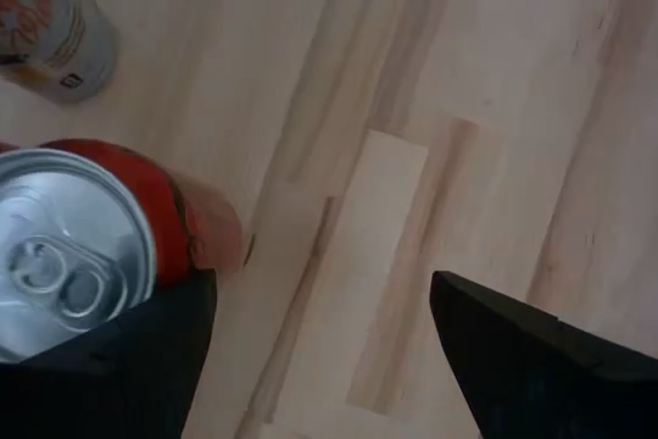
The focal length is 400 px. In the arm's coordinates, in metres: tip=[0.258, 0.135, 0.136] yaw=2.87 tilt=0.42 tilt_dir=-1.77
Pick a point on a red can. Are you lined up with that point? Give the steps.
Red can: pixel (31, 262)
Spot straight below the gripper: (318, 268)
Gap right in the image: about -0.071 m
Gap up in the image: about 0.008 m
Image right, in the arm's axes = (cos(yaw), sin(yaw)) = (cos(2.87), sin(2.87)) = (-0.963, 0.268)
Image up, in the arm's axes = (-sin(yaw), cos(yaw)) = (-0.268, -0.963)
Move = gap right * image right + gap up * image up = -0.071 * (-0.963, 0.268) + 0.008 * (-0.268, -0.963) = (0.066, -0.027) m
Target = tip + move = (0.258, 0.135) + (0.066, -0.027) = (0.324, 0.108) m
Length of the move = sqrt(0.066^2 + (-0.027)^2) = 0.071 m
Lined up (within 0.02 m)? 0.071 >= 0.02, so no
